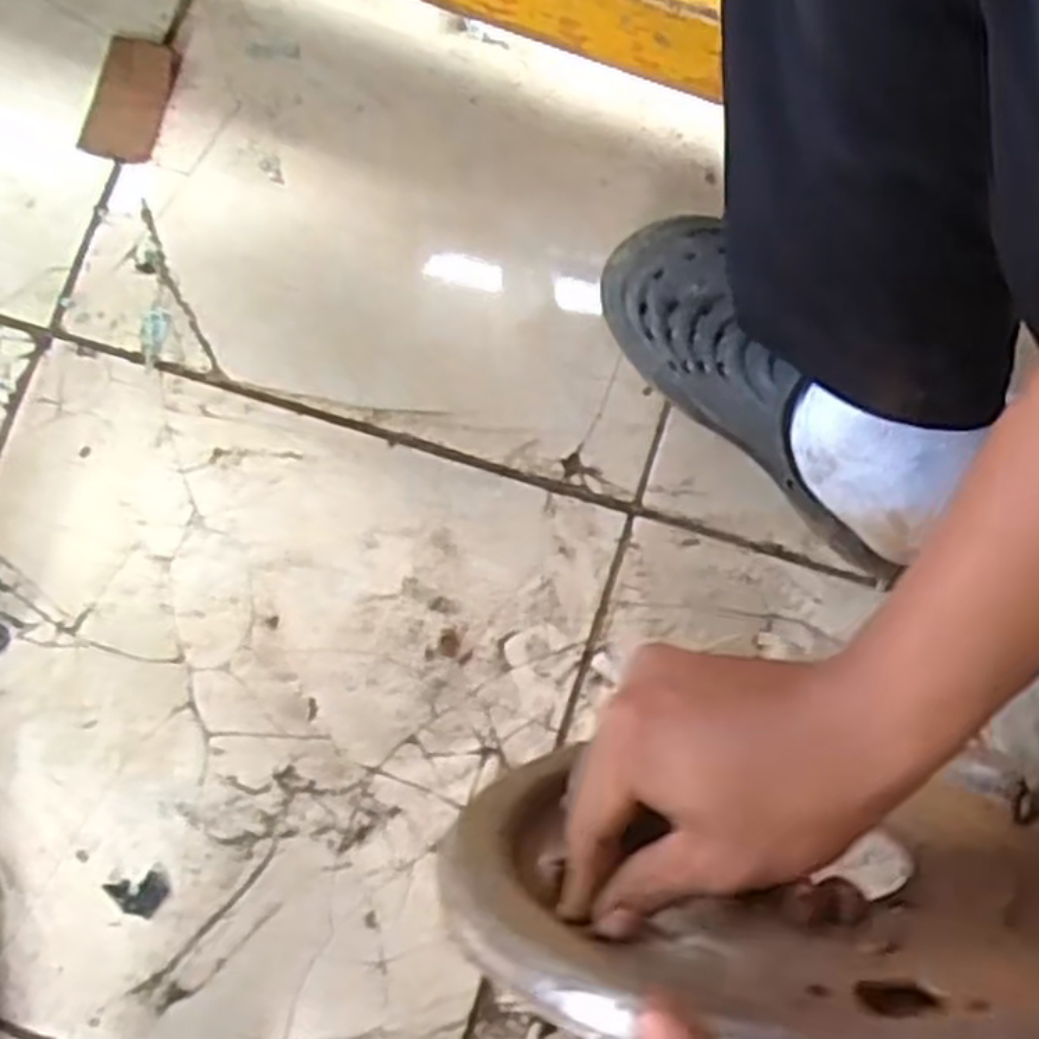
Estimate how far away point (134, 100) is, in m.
0.68
